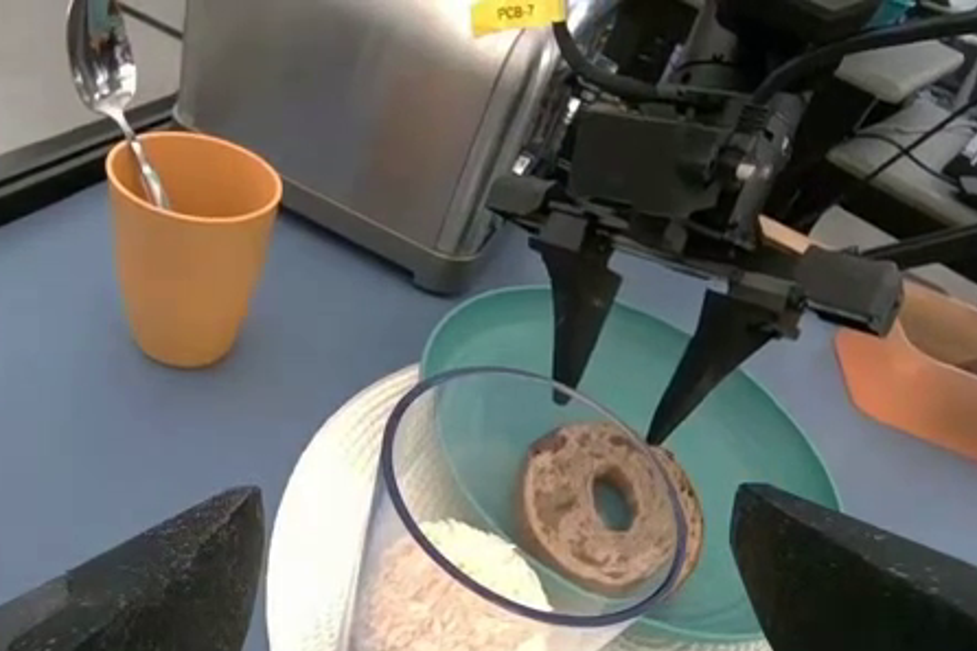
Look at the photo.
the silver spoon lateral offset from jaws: Left: 15.3 centimeters.
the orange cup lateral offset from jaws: Left: 12.0 centimeters.
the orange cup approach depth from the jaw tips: 23.0 centimeters.
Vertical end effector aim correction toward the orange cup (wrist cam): Up.
